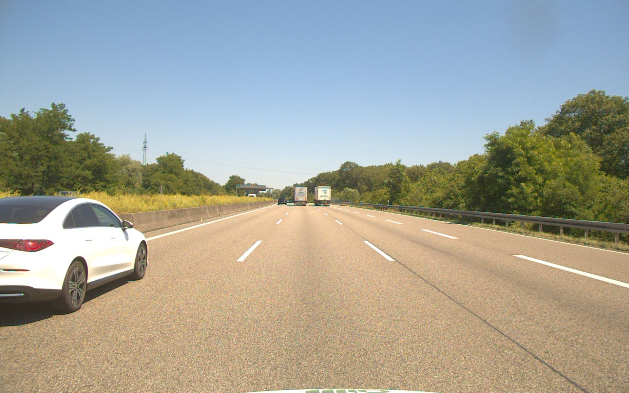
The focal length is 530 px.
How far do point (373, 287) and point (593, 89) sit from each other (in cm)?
7929

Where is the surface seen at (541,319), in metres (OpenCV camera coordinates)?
(2.81, 1.52, 6.69)

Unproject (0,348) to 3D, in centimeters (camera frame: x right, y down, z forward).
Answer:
(-316, 147, 523)

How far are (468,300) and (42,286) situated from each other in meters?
5.75

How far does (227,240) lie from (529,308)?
12.7 metres

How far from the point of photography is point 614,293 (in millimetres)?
8635

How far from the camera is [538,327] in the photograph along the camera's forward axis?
20.7 ft

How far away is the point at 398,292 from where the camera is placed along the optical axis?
853 centimetres

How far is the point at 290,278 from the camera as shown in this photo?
9.94 m

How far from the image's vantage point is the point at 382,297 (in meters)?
8.20

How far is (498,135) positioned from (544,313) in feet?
89.2

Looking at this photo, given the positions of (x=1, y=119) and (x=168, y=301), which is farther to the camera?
(x=1, y=119)

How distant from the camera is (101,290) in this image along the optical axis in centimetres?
778

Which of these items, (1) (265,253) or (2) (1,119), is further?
(2) (1,119)

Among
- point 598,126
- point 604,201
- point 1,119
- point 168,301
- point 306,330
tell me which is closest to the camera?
point 306,330

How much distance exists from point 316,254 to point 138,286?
6272 millimetres

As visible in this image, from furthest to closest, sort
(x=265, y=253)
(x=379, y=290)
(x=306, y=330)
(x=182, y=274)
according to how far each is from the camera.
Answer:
(x=265, y=253) > (x=182, y=274) > (x=379, y=290) > (x=306, y=330)

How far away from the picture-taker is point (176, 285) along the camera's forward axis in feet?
30.2

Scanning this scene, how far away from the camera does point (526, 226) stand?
2729 cm

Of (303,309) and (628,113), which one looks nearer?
(303,309)

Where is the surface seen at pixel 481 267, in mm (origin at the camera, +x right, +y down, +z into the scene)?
(3609, 1582, 11808)

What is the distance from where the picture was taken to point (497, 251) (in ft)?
50.8

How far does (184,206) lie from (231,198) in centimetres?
2618
